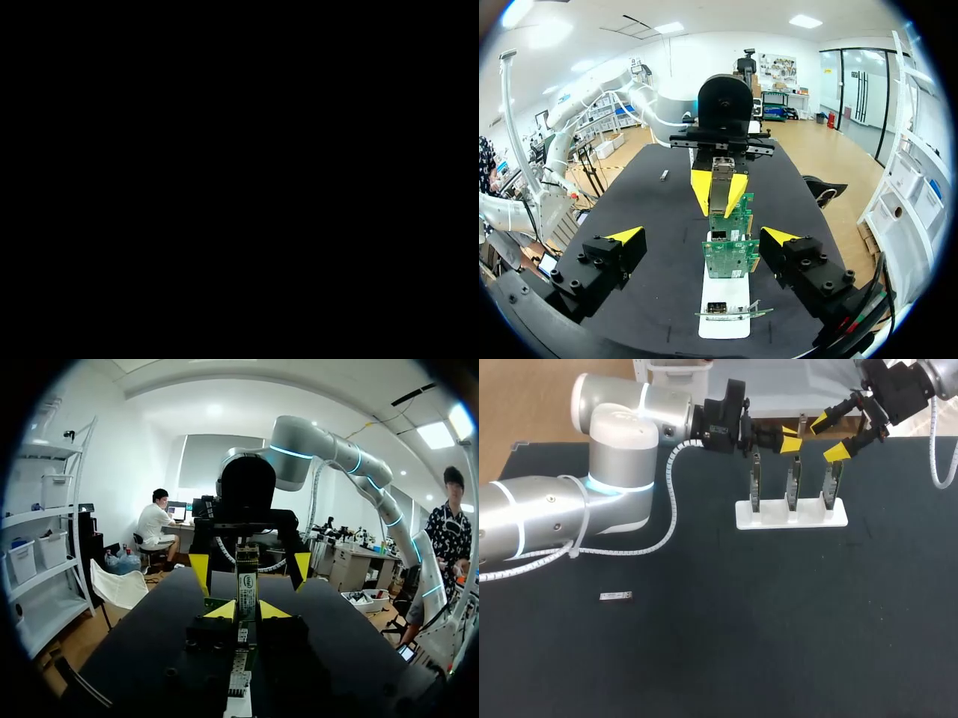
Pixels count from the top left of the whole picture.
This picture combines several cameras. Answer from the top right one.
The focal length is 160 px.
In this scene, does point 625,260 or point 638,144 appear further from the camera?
point 638,144

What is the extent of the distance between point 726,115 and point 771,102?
4018mm

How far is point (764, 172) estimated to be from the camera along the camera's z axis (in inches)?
19.76

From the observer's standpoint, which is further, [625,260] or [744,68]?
[744,68]

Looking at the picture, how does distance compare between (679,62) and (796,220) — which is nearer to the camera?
(796,220)

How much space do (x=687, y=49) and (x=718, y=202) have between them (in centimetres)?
407.3

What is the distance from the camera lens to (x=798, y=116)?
3522 millimetres

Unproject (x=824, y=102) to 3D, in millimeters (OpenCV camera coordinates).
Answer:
(3347, -2060, 3264)

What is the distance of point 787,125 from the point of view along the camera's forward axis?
10.323 feet

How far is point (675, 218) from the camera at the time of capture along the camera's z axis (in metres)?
0.372

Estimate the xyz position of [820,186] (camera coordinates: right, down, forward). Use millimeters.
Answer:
(612, 67, 710)

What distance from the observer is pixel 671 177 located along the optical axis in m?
0.522

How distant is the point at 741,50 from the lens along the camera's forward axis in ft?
9.350

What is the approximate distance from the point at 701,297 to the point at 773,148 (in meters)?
0.262

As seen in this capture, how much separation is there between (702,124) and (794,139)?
283.0 cm

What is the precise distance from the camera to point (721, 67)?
10.288ft

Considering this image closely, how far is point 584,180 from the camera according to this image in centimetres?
204.3
